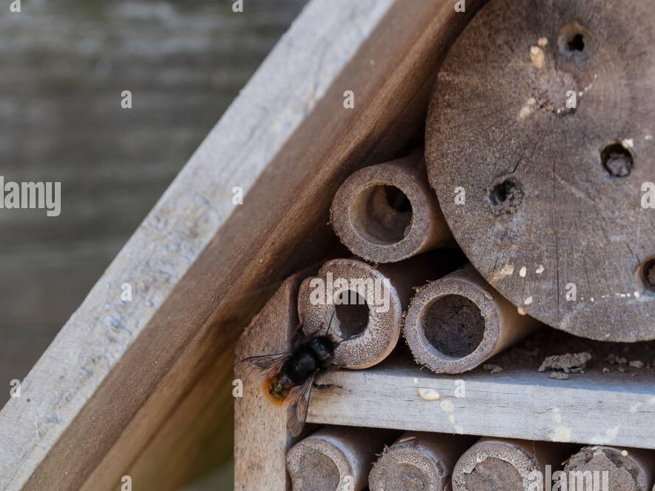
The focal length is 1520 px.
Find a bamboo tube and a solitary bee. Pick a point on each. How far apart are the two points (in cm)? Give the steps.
Bamboo tube: pixel (461, 323), depth ≈ 21.9 cm
Solitary bee: pixel (296, 372), depth ≈ 21.2 cm
Gap in the image plane ≈ 2.5 cm
Depth gap = 21.9 − 21.2 = 0.7 cm
Total distance = √(gap in the image plane² + depth gap²) = √(2.5² + 0.7²) = 2.6 cm
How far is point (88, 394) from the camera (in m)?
0.193
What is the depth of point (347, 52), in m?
0.180
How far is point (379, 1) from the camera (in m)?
0.180
